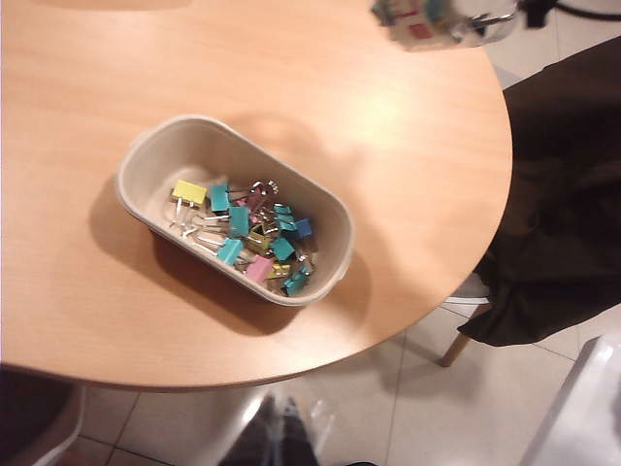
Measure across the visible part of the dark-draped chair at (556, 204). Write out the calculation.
Real span ≈ 52.6 cm
Edge pixels: (529, 342), (588, 49)
Span in pixels = √((588 - 529)² + (342 - 49)²) = 299 px
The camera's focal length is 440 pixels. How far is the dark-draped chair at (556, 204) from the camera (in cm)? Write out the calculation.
Distance = focal length × real span / span in pixels = 440 × 52.6 / 299 = 77.4 cm
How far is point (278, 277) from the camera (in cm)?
36.7
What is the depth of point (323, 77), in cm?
51.7
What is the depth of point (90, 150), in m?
0.381
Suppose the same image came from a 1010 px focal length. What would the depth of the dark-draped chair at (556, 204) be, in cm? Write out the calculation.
Distance = focal length × real span / span in pixels = 1010 × 52.6 / 299 = 177.7 cm
